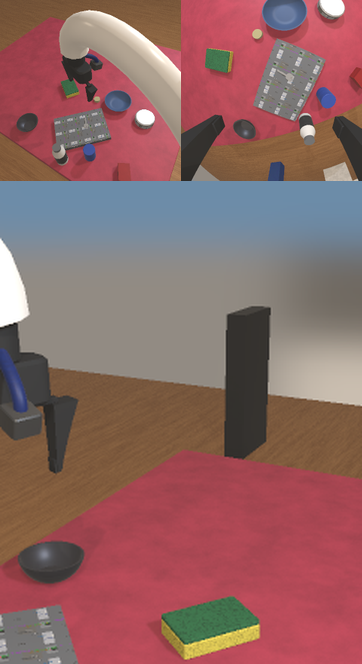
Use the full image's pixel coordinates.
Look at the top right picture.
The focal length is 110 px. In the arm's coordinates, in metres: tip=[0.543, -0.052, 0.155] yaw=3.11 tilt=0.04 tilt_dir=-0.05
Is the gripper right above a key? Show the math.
Key: pixel (287, 75)
Where the gripper would land: (286, 75)
Gap right in the picture ≈ 0.004 m
Gap up in the picture ≈ -0.001 m
Picture right, in the arm's axes = (cos(yaw), sin(yaw)) = (cos(3.11), sin(3.11)) = (-1.000, 0.032)
Picture up, in the arm's axes = (-sin(yaw), cos(yaw)) = (-0.032, -1.000)
Move = gap right * picture right + gap up * picture up = 0.004 * (-1.000, 0.032) + (-0.001) * (-0.032, -1.000) = (-0.004, 0.001) m
Goal = tip + move = (0.543, -0.052) + (-0.004, 0.001) = (0.539, -0.051) m
Distance to move = sqrt((-0.004)^2 + 0.001^2) = 0.004 m
Lined up (within 0.02 m)? 0.004 < 0.02, so yes
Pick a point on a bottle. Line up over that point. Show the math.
Bottle: pixel (307, 128)
Where the gripper would land: (286, 75)
Gap right in the picture ≈ 0.063 m
Gap up in the picture ≈ -0.142 m
Picture right, in the arm's axes = (cos(yaw), sin(yaw)) = (cos(3.11), sin(3.11)) = (-1.000, 0.032)
Picture up, in the arm's axes = (-sin(yaw), cos(yaw)) = (-0.032, -1.000)
Move = gap right * picture right + gap up * picture up = 0.063 * (-1.000, 0.032) + (-0.142) * (-0.032, -1.000) = (-0.058, 0.144) m
Goal = tip + move = (0.543, -0.052) + (-0.058, 0.144) = (0.485, 0.092) m
Distance to move = sqrt((-0.058)^2 + 0.144^2) = 0.155 m
Lined up before moving (within 0.02 m)? 0.155 >= 0.02, so no
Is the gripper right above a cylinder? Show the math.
Cylinder: pixel (325, 98)
Where the gripper would land: (286, 75)
Gap right in the picture ≈ 0.112 m
Gap up in the picture ≈ -0.054 m
Picture right, in the arm's axes = (cos(yaw), sin(yaw)) = (cos(3.11), sin(3.11)) = (-1.000, 0.032)
Picture up, in the arm's axes = (-sin(yaw), cos(yaw)) = (-0.032, -1.000)
Move = gap right * picture right + gap up * picture up = 0.112 * (-1.000, 0.032) + (-0.054) * (-0.032, -1.000) = (-0.110, 0.058) m
Goal = tip + move = (0.543, -0.052) + (-0.110, 0.058) = (0.433, 0.006) m
Distance to move = sqrt((-0.110)^2 + 0.058^2) = 0.124 m
Lined up (within 0.02 m)? 0.124 >= 0.02, so no
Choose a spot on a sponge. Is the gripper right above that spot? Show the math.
Sponge: pixel (218, 60)
Where the gripper would land: (286, 75)
Gap right in the picture ≈ -0.223 m
Gap up in the picture ≈ 0.058 m
Picture right, in the arm's axes = (cos(yaw), sin(yaw)) = (cos(3.11), sin(3.11)) = (-1.000, 0.032)
Picture up, in the arm's axes = (-sin(yaw), cos(yaw)) = (-0.032, -1.000)
Move = gap right * picture right + gap up * picture up = -0.223 * (-1.000, 0.032) + 0.058 * (-0.032, -1.000) = (0.221, -0.065) m
Goal = tip + move = (0.543, -0.052) + (0.221, -0.065) = (0.764, -0.117) m
Distance to move = sqrt(0.221^2 + (-0.065)^2) = 0.230 m
Lined up (within 0.02 m)? 0.230 >= 0.02, so no
